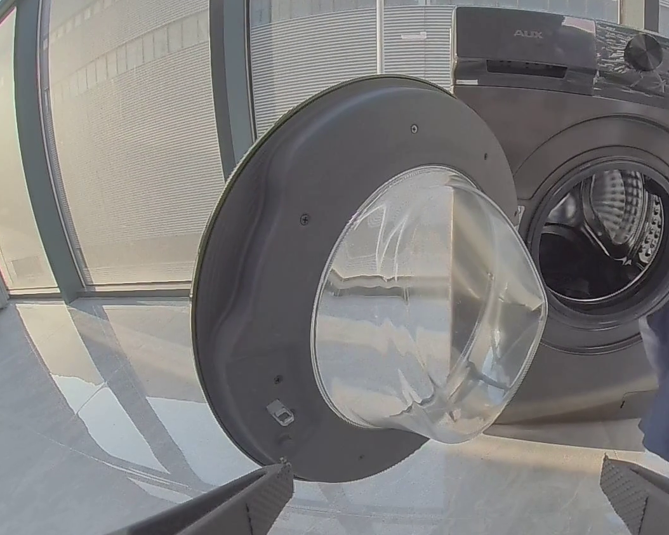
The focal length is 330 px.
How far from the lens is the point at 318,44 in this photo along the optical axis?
1.158 metres

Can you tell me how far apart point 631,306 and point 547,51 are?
0.489 meters

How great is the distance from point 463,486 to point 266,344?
1.891 ft

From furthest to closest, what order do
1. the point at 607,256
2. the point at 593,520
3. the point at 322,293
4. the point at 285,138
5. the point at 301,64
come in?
1. the point at 301,64
2. the point at 607,256
3. the point at 593,520
4. the point at 322,293
5. the point at 285,138

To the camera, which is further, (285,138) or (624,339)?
(624,339)

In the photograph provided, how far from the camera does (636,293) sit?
47.3 cm

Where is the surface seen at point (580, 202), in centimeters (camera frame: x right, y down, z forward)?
(58.6, -17.9, 65.3)

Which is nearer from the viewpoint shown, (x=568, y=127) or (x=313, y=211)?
(x=313, y=211)

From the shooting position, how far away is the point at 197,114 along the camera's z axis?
1242mm

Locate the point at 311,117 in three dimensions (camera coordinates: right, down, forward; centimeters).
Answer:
(-2.0, -10.5, 23.0)

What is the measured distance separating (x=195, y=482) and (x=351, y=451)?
57.1 centimetres

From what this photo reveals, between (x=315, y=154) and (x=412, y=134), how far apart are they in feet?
0.322

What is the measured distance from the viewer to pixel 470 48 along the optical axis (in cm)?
39.7

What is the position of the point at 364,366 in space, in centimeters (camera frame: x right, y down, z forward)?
(2.4, 8.9, 29.2)

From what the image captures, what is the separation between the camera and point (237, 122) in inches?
49.34

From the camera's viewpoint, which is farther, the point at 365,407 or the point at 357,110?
the point at 365,407

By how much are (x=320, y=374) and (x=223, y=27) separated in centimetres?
130.9

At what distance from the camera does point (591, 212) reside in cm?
65.2

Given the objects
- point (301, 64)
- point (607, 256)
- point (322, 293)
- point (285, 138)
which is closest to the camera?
point (285, 138)

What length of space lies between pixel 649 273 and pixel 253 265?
71.3cm

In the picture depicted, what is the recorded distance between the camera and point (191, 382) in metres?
0.994

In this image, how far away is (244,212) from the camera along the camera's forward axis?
223 mm

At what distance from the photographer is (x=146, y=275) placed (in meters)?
1.642
